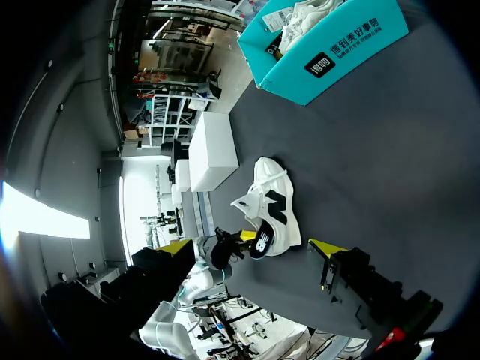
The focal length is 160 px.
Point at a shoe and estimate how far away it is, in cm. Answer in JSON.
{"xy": [265, 206], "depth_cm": 40.0}
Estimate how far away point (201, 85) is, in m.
2.844
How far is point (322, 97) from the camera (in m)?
0.320
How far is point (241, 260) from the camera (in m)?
0.721
